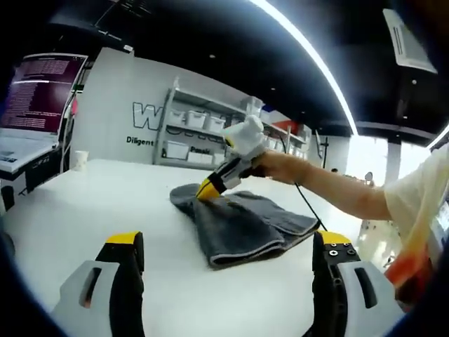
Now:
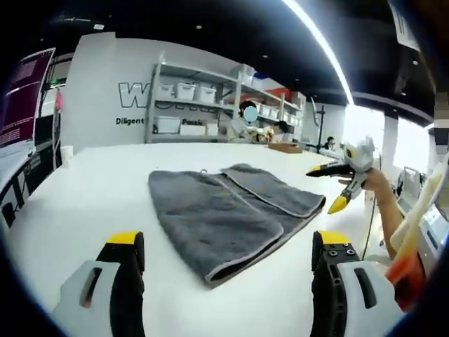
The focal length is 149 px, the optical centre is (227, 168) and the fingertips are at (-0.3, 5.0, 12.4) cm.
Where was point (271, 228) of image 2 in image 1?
[273, 233]
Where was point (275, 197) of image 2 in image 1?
[272, 219]
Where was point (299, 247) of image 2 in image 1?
[294, 257]
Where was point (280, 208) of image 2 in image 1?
[277, 227]
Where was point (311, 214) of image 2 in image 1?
[305, 233]
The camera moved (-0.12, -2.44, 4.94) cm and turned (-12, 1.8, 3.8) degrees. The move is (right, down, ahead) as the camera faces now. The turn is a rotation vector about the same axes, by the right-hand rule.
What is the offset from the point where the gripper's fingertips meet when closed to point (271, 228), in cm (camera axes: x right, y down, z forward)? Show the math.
Match in image 1: (273, 233)
Lens distortion: too large to triangulate
Depth by eye ≈ 23.0 cm
Right of the camera ≈ 7.6 cm
Down from the camera ≈ 10.2 cm
From the fingertips = (right, down, depth) - fingertips = (7.6, 10.2, 23.0) - (-0.3, 5.0, 12.4) = (7.9, 5.2, 10.6) cm
Would the fingertips close on that exact spot? no
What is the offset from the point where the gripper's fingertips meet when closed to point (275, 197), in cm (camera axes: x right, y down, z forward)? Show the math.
Match in image 1: (272, 219)
Lens distortion: too large to triangulate
Depth by eye ≈ 35.4 cm
Right of the camera ≈ 12.0 cm
Down from the camera ≈ 7.4 cm
From the fingertips = (right, down, depth) - fingertips = (12.0, 7.4, 35.4) - (-0.3, 5.0, 12.4) = (12.3, 2.4, 23.0) cm
Would the fingertips close on that exact spot? no
